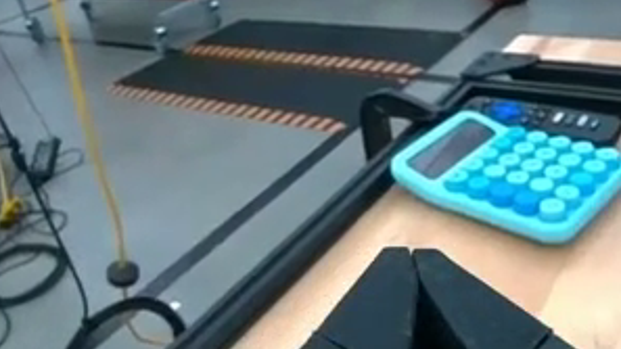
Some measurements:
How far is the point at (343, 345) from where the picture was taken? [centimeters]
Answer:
It's about 7.0 cm away.
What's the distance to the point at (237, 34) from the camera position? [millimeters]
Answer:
3799 mm from the camera.
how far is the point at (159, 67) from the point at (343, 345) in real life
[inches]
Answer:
My estimate is 142.1 in.
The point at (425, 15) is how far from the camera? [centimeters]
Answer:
The depth is 350.4 cm.
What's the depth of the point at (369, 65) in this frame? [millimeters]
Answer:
That's 3042 mm.
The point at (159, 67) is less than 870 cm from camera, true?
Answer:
yes
